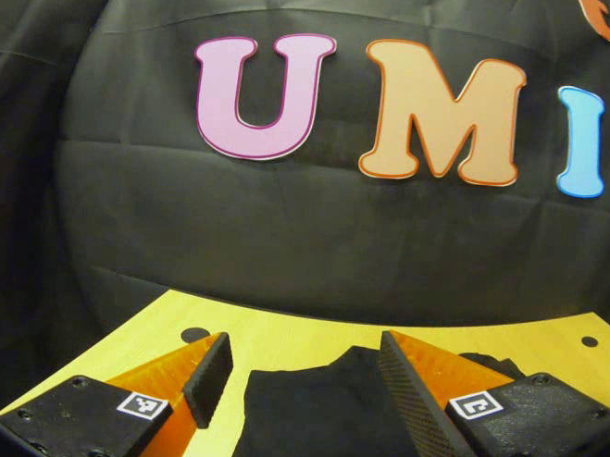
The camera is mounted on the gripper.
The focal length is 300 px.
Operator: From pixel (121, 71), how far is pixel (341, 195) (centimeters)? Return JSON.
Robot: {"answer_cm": 68.6}
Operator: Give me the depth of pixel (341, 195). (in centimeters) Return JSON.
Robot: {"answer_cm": 56.4}
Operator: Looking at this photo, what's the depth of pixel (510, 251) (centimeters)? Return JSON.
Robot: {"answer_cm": 53.7}
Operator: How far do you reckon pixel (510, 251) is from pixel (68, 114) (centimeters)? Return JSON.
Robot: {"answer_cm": 123.6}
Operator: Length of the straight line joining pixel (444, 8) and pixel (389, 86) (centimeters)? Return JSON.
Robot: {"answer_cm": 30.5}
